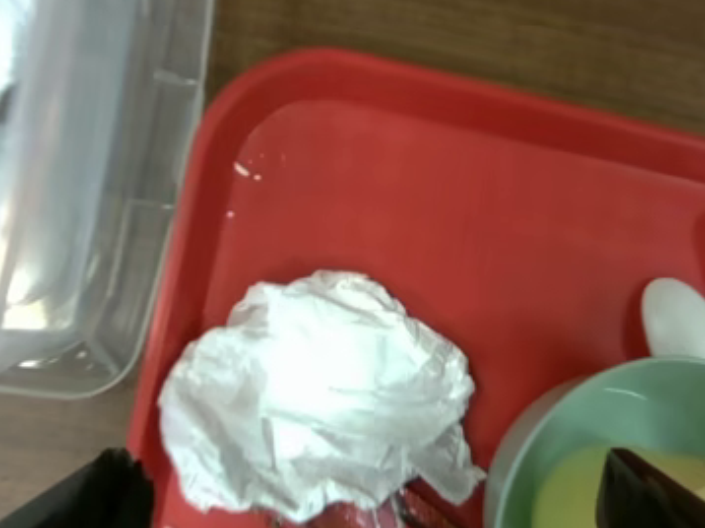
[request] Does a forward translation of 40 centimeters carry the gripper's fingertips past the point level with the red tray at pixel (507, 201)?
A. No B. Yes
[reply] B.
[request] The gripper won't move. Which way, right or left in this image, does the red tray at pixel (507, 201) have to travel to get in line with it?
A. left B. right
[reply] A.
